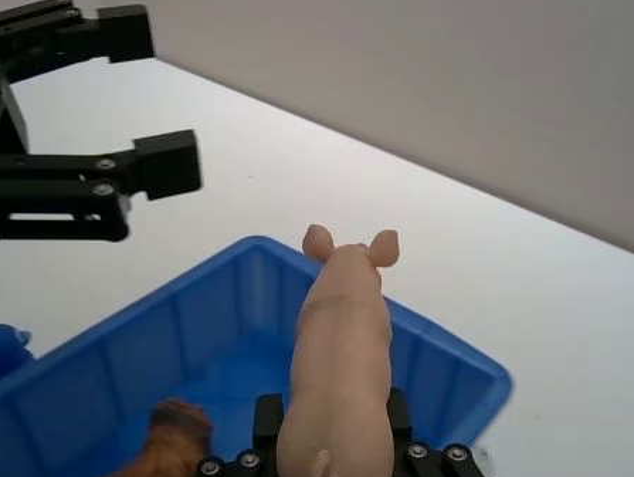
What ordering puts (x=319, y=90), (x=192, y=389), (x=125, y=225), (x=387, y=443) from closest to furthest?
(x=387, y=443) < (x=125, y=225) < (x=192, y=389) < (x=319, y=90)

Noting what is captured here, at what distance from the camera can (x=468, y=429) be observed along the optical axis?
0.24 metres

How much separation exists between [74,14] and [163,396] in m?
0.21

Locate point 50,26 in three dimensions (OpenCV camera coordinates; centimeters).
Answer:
(-9.4, -7.5, 19.9)

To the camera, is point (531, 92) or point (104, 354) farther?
point (531, 92)

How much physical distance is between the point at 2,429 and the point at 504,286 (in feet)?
1.13

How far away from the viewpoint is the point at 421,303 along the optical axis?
41.5cm

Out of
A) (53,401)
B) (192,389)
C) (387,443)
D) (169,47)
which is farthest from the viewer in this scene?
(169,47)

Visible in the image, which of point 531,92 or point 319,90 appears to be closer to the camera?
point 531,92

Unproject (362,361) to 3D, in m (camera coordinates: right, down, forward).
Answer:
(0.012, 0.034, 0.152)

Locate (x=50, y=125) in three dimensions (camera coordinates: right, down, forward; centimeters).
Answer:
(-29.7, -12.5, 62.4)

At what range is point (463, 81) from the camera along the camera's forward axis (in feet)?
1.70

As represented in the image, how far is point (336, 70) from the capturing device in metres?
0.60

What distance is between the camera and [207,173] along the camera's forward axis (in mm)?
549

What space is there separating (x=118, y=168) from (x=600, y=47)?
0.40 m

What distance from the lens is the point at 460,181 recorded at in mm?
561

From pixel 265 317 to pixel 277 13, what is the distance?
39.2 centimetres

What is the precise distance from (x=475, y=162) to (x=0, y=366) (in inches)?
17.00

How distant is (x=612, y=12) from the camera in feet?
1.38

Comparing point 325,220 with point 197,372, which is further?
point 325,220

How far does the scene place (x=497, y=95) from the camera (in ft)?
1.65

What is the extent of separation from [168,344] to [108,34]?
17.0cm

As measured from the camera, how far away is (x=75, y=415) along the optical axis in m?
0.28
